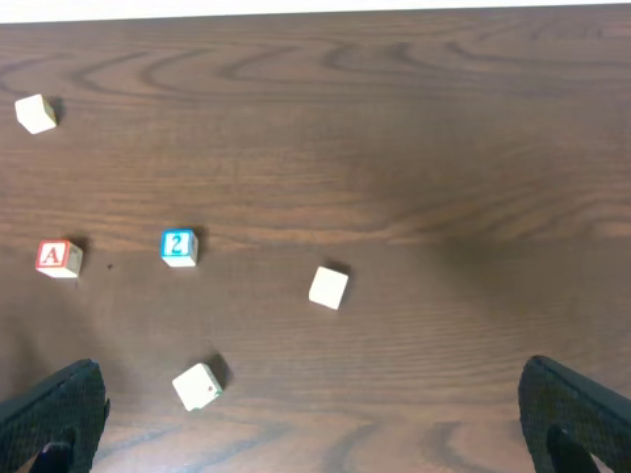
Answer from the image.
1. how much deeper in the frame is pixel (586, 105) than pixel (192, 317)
Approx. 10.5 cm.
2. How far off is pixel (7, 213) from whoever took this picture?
Approx. 47.5 cm.
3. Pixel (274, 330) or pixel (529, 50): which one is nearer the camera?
Pixel (274, 330).
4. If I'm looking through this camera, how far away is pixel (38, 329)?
Approx. 42.8 cm.
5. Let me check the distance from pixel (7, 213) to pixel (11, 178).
Approx. 4.7 cm.
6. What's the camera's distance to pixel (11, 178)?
Approx. 49.3 cm.
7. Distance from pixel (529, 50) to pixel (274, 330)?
Approx. 49.6 cm.
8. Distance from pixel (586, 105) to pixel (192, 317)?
Approx. 53.9 cm.
